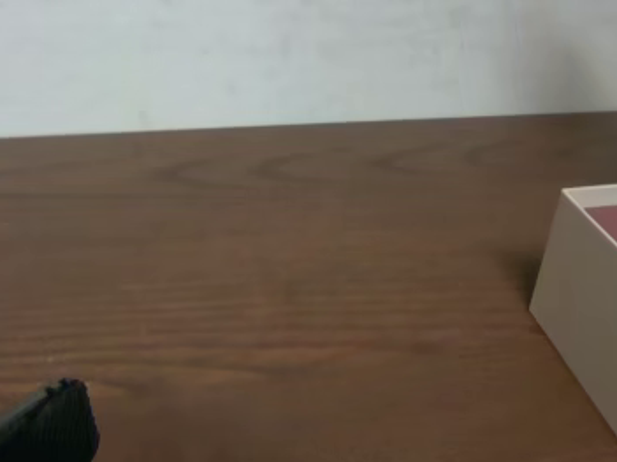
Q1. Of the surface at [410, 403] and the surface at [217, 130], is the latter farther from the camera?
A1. yes

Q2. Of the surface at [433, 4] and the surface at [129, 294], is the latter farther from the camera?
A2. no

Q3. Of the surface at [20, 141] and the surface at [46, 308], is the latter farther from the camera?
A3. no

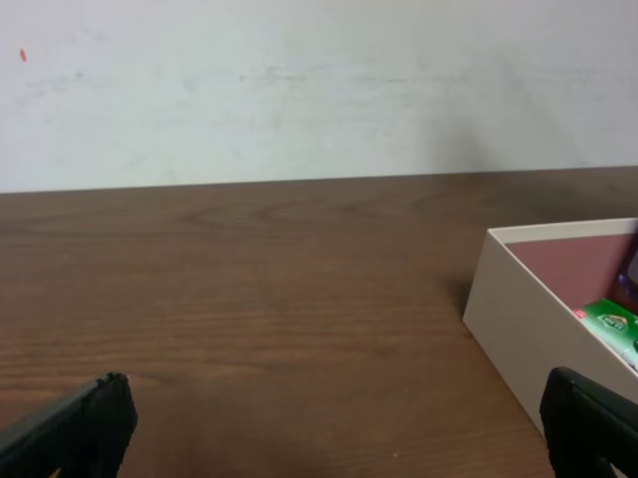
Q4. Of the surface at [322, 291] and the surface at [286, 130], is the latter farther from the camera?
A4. yes

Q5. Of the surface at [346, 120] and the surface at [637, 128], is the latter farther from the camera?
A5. yes

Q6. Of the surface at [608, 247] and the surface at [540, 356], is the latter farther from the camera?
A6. no

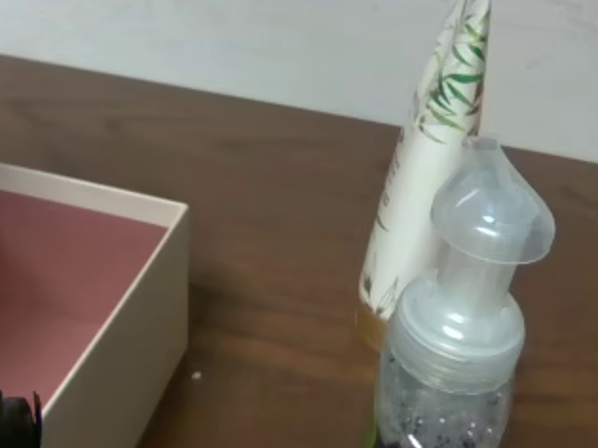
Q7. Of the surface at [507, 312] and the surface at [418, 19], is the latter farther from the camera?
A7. yes

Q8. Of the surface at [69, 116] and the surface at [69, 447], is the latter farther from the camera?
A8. no

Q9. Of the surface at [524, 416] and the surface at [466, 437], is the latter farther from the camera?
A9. no

